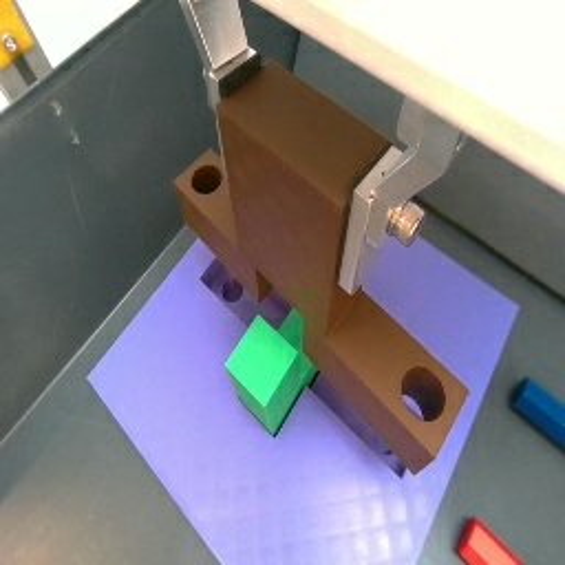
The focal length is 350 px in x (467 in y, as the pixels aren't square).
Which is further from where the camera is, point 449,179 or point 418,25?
point 449,179

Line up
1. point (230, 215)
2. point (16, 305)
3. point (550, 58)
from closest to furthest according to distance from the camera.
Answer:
point (550, 58) → point (230, 215) → point (16, 305)

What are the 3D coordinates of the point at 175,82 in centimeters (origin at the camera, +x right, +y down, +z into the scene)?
(-9.3, -13.9, 31.7)

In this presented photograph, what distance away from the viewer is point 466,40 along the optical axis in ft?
0.20

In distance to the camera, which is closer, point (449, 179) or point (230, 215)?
point (230, 215)

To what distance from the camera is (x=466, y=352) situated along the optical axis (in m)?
0.24

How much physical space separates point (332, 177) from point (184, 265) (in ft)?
0.65

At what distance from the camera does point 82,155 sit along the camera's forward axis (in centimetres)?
28.0

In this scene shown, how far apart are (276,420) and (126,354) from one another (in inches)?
4.85

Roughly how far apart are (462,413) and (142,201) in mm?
299

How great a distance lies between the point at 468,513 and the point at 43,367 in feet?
1.18

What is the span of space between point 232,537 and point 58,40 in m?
0.33

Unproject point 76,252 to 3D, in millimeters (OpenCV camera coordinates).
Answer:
(-174, -19, 297)

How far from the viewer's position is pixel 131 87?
291mm

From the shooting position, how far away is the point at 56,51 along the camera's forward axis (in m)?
0.30

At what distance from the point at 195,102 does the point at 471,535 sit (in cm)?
35.3

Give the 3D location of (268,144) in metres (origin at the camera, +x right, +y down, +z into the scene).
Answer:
(-0.003, -0.036, 0.121)

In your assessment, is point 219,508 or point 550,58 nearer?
point 550,58

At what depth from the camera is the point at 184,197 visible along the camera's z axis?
0.22 m

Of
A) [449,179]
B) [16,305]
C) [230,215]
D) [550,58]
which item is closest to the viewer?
[550,58]

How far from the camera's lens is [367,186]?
0.348ft

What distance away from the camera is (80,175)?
0.928ft

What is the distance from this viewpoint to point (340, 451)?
0.734ft
